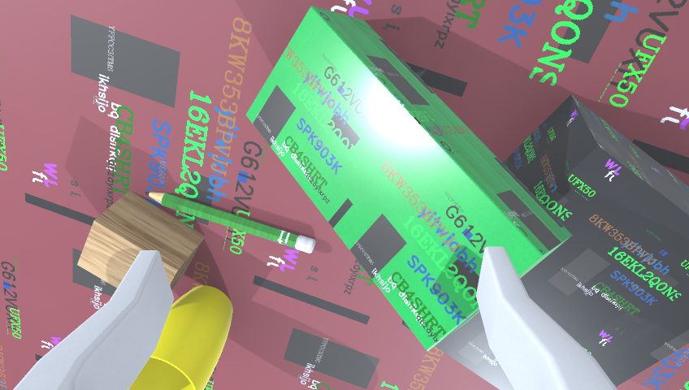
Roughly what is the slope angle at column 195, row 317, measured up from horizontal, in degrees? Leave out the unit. 85
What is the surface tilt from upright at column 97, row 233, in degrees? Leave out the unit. 90
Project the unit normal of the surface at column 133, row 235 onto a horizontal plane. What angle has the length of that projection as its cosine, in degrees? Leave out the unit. 0
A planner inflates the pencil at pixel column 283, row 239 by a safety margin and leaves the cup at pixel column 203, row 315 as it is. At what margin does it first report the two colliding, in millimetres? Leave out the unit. 55
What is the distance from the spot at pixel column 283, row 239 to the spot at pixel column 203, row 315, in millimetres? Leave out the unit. 72
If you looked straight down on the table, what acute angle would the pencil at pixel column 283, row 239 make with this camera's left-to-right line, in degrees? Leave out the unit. 14
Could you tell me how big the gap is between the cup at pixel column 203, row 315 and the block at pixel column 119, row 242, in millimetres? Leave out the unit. 5
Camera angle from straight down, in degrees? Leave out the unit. 31
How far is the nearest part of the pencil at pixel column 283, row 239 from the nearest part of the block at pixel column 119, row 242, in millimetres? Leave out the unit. 8
